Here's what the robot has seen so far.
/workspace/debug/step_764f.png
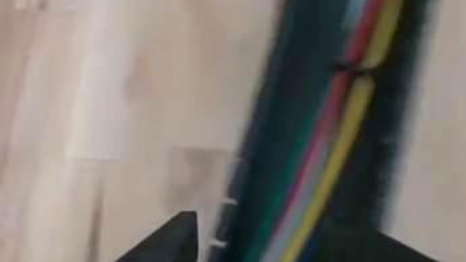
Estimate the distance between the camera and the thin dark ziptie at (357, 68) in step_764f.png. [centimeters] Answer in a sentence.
The range from the camera to the thin dark ziptie at (357, 68) in step_764f.png is 19.0 cm.

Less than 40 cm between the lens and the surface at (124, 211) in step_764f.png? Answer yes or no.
Yes

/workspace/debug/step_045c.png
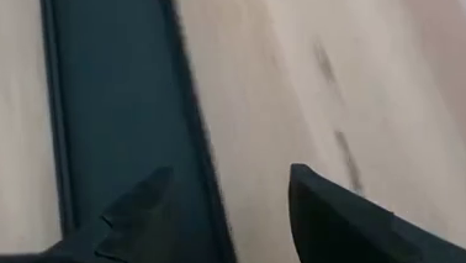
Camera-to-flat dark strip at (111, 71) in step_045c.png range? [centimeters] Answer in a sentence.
The camera is separated from the flat dark strip at (111, 71) in step_045c.png by 15.1 cm.

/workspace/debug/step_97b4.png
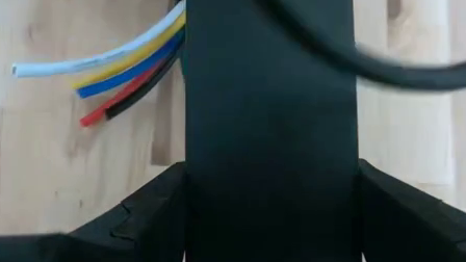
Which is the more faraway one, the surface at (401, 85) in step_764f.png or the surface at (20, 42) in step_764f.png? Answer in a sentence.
Depth comparison of the surface at (401, 85) in step_764f.png and the surface at (20, 42) in step_764f.png: the farther is the surface at (20, 42) in step_764f.png.

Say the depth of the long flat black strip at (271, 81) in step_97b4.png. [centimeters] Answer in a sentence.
Relative to the camera, the long flat black strip at (271, 81) in step_97b4.png sits at a depth of 9.6 cm.

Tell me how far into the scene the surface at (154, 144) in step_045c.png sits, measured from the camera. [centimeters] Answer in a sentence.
In camera coordinates, the surface at (154, 144) in step_045c.png has a depth of 14.4 cm.

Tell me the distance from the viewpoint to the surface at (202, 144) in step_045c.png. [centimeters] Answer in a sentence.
The distance between the lens and the surface at (202, 144) in step_045c.png is 14.8 cm.

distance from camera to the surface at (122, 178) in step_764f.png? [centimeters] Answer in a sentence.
The estimated depth of the surface at (122, 178) in step_764f.png from the camera is 19.5 cm.

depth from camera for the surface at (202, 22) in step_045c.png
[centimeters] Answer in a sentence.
Measured from the camera, the surface at (202, 22) in step_045c.png is 16.7 cm away.

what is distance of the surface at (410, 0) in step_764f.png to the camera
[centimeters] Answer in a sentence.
Looking through the camera, the surface at (410, 0) in step_764f.png is about 20.0 cm away.

